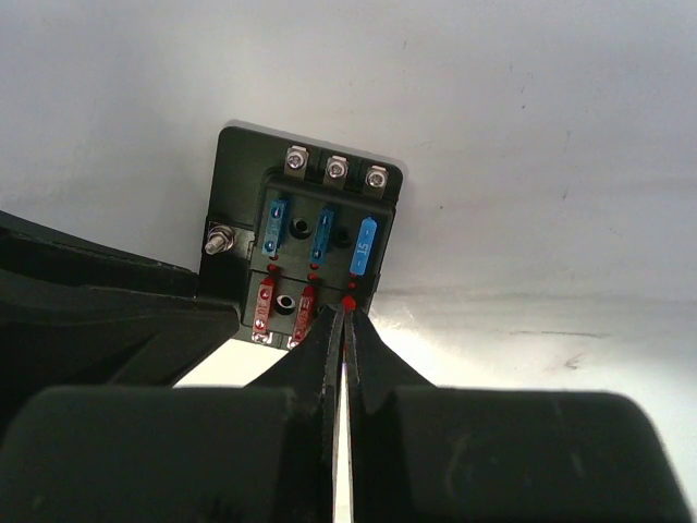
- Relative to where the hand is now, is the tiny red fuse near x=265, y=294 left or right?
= left
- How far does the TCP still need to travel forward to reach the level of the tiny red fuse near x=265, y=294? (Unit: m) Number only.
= 0.017
